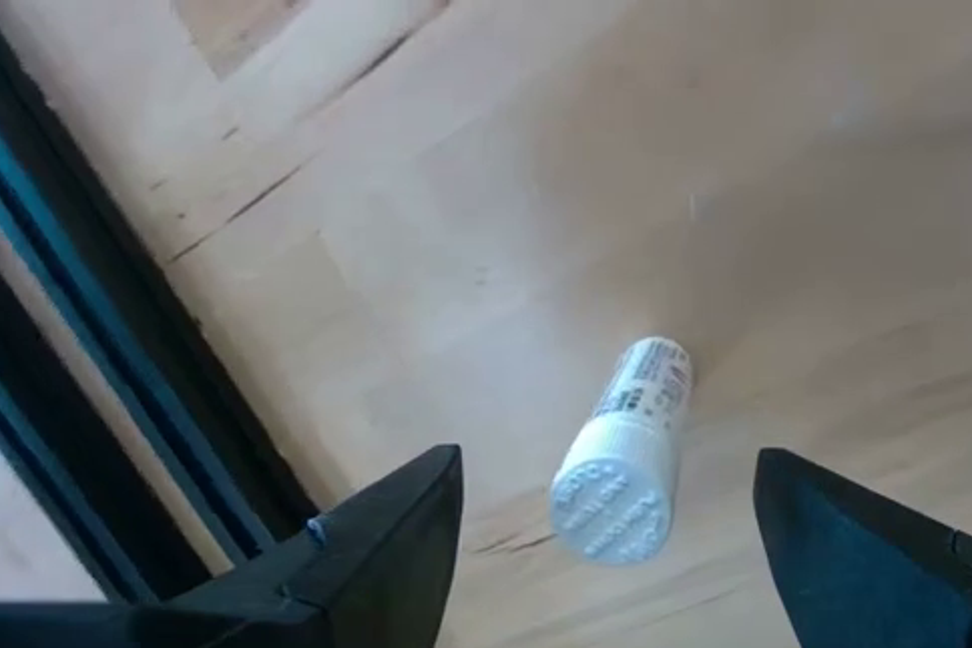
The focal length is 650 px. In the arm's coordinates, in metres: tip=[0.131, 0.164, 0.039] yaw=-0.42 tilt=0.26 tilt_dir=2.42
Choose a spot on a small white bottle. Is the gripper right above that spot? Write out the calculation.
Small white bottle: pixel (625, 466)
Going straight down, the gripper lands at: (622, 479)
Offset right in the picture ≈ 0.002 m
Offset up in the picture ≈ 0.008 m
Picture right, in the arm's axes = (cos(yaw), sin(yaw)) = (cos(-0.42), sin(-0.42)) = (0.913, -0.408)
Picture up, in the arm's axes = (-sin(yaw), cos(yaw)) = (0.408, 0.913)
Move = offset right * picture right + offset up * picture up = 0.002 * (0.913, -0.408) + 0.008 * (0.408, 0.913) = (0.005, 0.006) m
Target = tip + move = (0.131, 0.164) + (0.005, 0.006) = (0.136, 0.170) m
Length of the move = sqrt(0.005^2 + 0.006^2) = 0.008 m
Lined up (within 0.02 m)? 0.008 < 0.02, so yes
